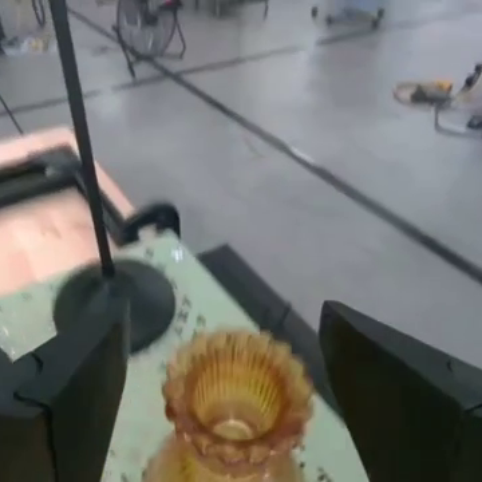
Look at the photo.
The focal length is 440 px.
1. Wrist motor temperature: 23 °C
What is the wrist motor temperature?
The wrist motor temperature is 23 °C.
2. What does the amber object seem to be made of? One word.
Glass
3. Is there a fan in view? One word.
Yes
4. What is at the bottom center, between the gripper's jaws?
It is an amber vase-like holder with a ruffled rim.
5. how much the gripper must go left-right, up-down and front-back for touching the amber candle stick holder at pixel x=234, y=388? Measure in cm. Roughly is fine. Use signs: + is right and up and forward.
(+0, -2, +0)
